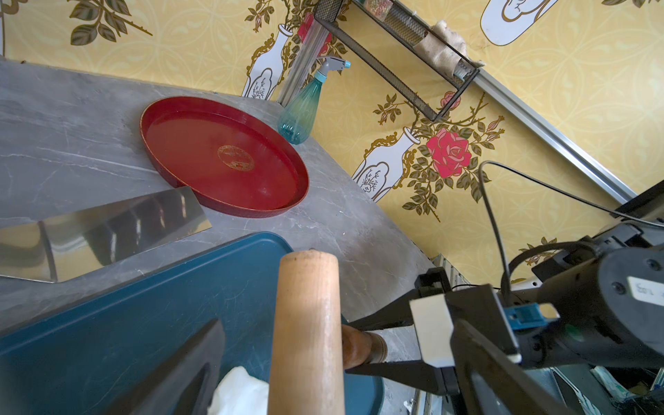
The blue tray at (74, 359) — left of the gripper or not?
Yes
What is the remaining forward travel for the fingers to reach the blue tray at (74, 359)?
About 4.7 cm along the axis.
